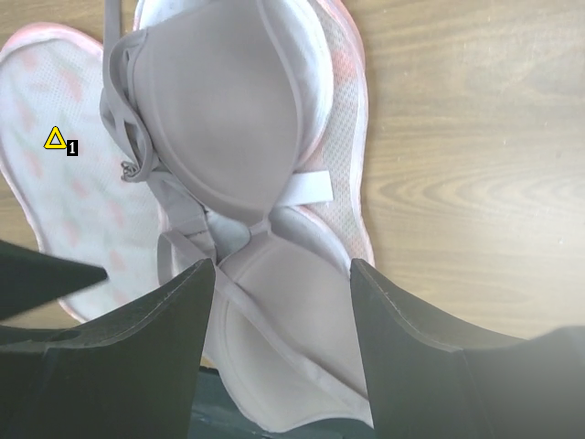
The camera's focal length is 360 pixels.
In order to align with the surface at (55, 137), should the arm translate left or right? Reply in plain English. Left, I think.
